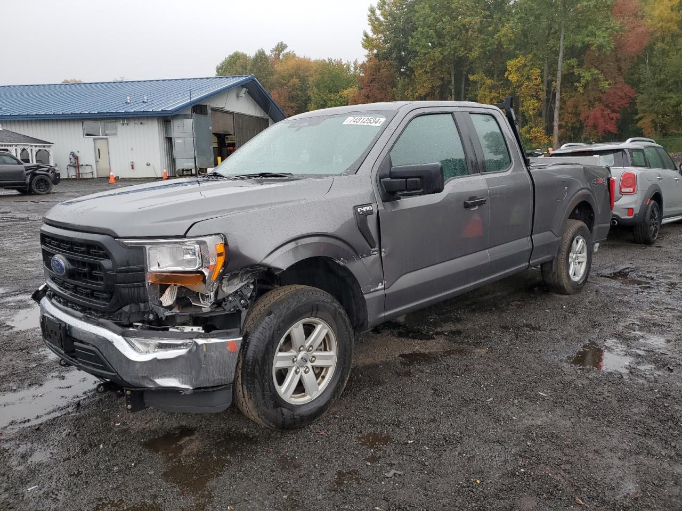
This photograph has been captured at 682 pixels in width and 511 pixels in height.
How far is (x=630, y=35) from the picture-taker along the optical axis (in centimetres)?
4109

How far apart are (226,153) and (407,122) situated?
119 ft

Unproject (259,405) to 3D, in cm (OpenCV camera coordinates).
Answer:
(-44, 80, 289)

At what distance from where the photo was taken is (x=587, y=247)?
19.3ft

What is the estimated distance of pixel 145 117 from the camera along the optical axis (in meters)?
30.4

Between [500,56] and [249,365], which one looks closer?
[249,365]

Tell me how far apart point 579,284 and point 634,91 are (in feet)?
144

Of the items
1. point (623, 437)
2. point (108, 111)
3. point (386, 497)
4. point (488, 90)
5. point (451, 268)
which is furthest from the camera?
point (488, 90)

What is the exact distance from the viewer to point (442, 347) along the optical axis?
443 centimetres

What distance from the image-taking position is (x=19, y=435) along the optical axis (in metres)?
3.15

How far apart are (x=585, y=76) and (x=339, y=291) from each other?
1622 inches

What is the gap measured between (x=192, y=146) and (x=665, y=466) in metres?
30.0

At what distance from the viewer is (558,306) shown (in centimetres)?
553

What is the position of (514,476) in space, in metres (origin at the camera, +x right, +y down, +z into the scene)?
(0.86, 1.09, 2.66)

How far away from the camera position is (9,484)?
8.76 ft

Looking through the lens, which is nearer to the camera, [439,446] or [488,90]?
[439,446]

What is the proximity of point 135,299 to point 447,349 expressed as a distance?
102 inches

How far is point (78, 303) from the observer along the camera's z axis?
2.97m

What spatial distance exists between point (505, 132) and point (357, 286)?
247cm

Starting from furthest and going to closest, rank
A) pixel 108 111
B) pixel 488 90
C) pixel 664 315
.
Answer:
pixel 488 90 → pixel 108 111 → pixel 664 315

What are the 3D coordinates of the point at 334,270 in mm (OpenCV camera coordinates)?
(-39, 92, 3410)

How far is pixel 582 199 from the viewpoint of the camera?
5727 mm

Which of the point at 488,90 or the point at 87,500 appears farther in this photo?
the point at 488,90
